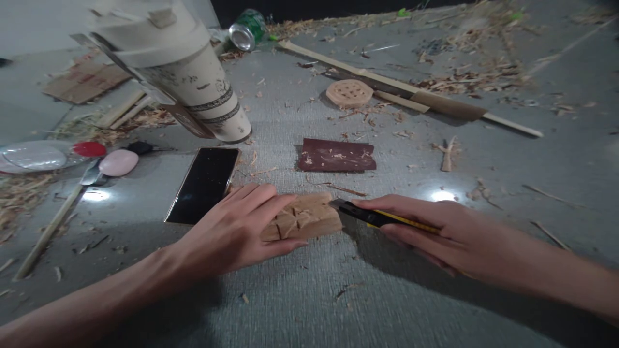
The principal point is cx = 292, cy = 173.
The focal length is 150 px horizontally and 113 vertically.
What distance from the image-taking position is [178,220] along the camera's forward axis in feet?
0.709

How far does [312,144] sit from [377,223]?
169 mm

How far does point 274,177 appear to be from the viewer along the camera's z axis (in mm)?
241

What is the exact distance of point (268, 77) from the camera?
351 mm

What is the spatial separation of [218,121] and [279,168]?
0.122 m

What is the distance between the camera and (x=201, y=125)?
0.204m

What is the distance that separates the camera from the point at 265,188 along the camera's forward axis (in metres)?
0.176

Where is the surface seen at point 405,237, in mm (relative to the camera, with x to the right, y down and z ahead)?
(112, 84, 151)

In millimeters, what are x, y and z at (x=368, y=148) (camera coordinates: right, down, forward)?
(122, -53, 243)

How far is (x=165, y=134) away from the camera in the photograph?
0.980 feet

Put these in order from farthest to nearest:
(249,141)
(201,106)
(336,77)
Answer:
(336,77) > (249,141) > (201,106)

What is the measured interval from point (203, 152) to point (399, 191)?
0.316m

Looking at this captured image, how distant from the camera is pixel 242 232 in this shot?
14.5 cm

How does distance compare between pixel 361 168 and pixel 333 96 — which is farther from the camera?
pixel 333 96

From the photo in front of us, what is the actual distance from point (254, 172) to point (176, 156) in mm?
154

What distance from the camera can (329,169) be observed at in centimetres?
23.0

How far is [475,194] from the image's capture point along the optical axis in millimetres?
209

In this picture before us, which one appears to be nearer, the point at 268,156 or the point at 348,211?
the point at 348,211

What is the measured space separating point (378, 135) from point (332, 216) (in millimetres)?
197

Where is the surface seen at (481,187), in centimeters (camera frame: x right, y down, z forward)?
(26.5, 2.5, 21.4)

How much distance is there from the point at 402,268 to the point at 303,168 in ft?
0.660

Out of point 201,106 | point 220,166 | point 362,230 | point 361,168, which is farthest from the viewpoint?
point 220,166

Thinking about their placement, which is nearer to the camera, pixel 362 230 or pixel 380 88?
pixel 362 230
